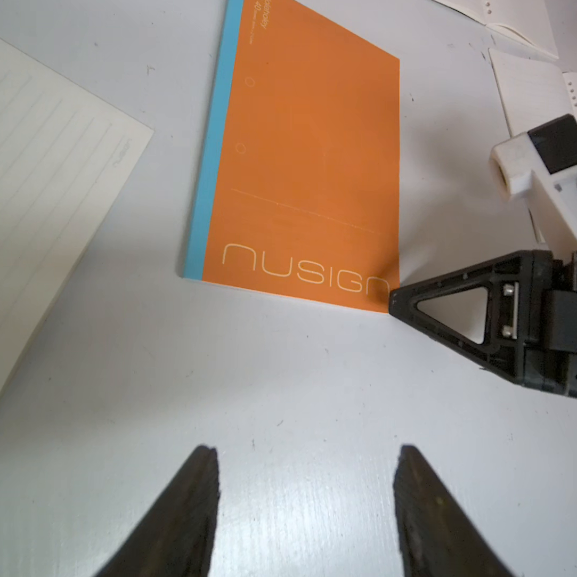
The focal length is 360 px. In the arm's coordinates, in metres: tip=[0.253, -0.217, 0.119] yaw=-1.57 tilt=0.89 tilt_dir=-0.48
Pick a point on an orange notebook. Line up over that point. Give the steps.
Orange notebook: at (293, 230)
Where the gripper would land: (207, 422)
Offset right in the picture ≈ 0.047 m
Offset up in the picture ≈ 0.106 m
Picture right, in the arm's axes = (cos(yaw), sin(yaw)) = (cos(-1.57), sin(-1.57)) = (0.001, -1.000)
Picture up, in the arm's axes = (-sin(yaw), cos(yaw)) = (1.000, 0.001)
Move = offset right × picture right + offset up × picture up = 0.047 × (0.001, -1.000) + 0.106 × (1.000, 0.001) = (0.106, -0.047) m
New position = tip + move = (0.253, -0.217) + (0.106, -0.047) = (0.359, -0.264) m
Distance to move = √(0.106² + (-0.047)²) = 0.116 m
Lined up already (within 0.02 m)? 0.116 ≥ 0.02, so no
